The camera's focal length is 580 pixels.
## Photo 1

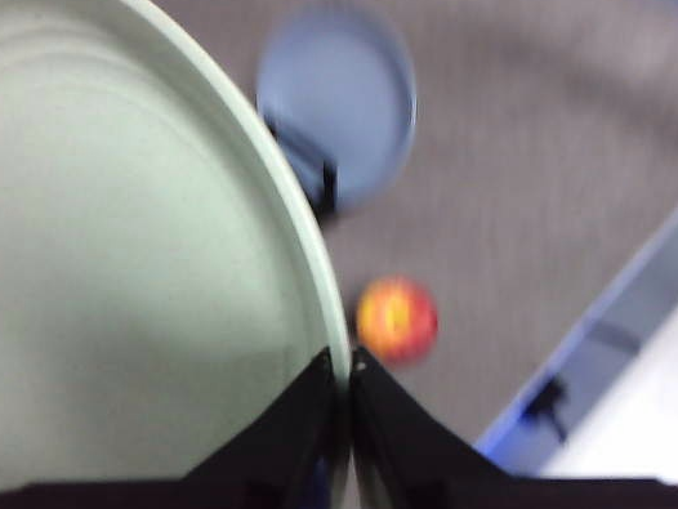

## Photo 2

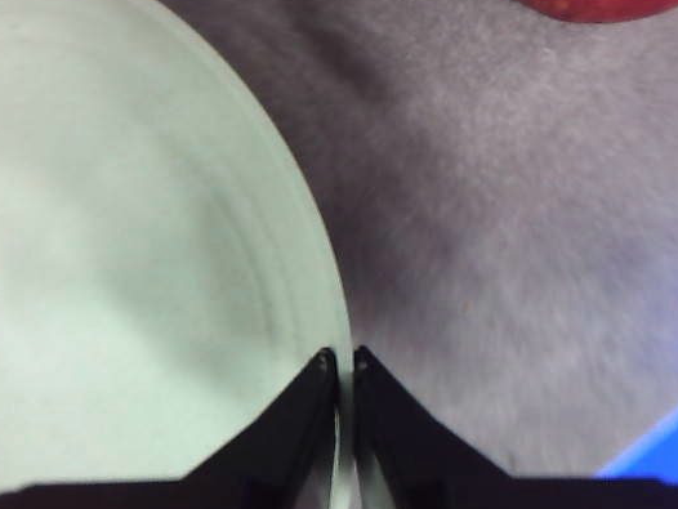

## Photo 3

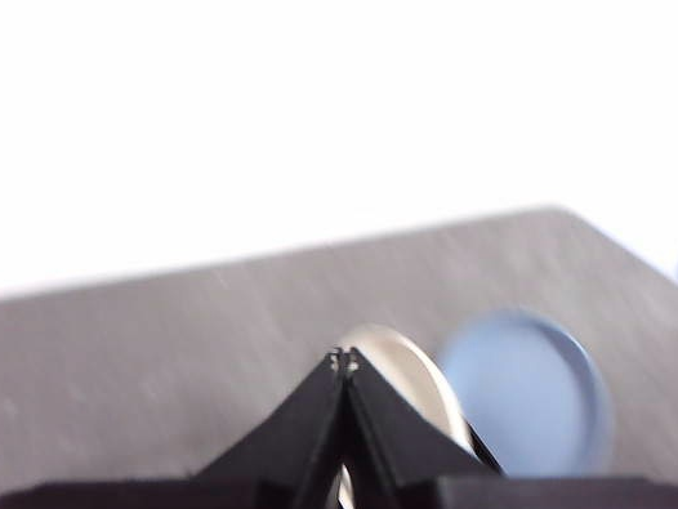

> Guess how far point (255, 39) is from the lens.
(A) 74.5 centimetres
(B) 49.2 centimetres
A
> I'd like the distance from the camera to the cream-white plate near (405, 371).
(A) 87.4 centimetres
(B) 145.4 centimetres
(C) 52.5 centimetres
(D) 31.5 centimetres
C
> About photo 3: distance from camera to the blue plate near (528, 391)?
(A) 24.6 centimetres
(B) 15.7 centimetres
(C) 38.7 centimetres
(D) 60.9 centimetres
D
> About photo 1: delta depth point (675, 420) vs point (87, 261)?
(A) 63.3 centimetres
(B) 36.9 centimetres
B
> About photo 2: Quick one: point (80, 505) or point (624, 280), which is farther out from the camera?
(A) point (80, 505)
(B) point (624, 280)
B
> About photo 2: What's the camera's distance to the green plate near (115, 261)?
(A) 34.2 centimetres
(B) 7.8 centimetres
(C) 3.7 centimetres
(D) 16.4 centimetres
D
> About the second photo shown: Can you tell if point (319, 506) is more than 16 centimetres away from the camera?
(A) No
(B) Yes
A
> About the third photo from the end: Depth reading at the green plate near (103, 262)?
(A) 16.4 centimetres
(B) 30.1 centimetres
A
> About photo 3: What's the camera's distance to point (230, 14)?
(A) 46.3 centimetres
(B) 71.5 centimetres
B
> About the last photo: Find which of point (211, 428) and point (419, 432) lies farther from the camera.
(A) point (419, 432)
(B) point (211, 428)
B
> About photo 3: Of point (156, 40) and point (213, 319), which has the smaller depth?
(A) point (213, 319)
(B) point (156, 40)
B
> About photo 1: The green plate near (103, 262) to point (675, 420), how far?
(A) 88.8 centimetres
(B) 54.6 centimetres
B
